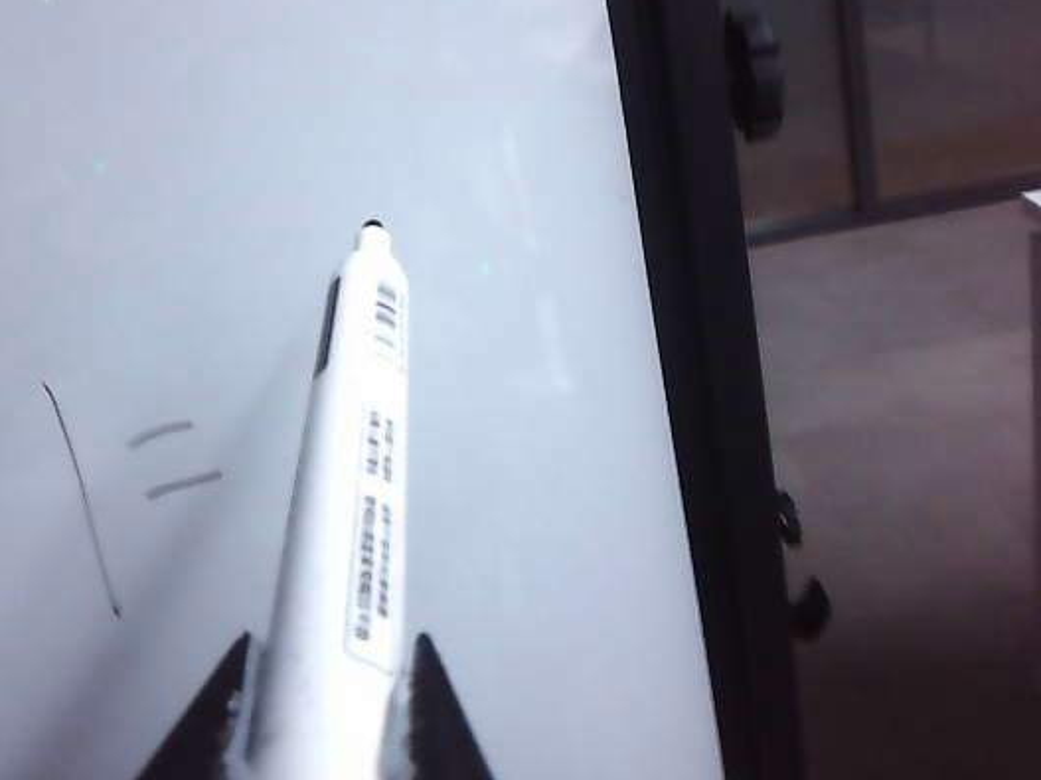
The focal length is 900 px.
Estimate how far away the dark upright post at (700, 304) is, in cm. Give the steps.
Physical span ≈ 3.9 cm
Edge pixels: (654, 311), (752, 297)
Apparent span = √((752 - 654)² + (311 - 297)²) = 99 px
Depth = focal length · physical span / apparent span = 900 · 3.9 / 99 = 35.5 cm
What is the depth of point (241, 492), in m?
0.417
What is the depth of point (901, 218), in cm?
294.0
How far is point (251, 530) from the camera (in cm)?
42.5
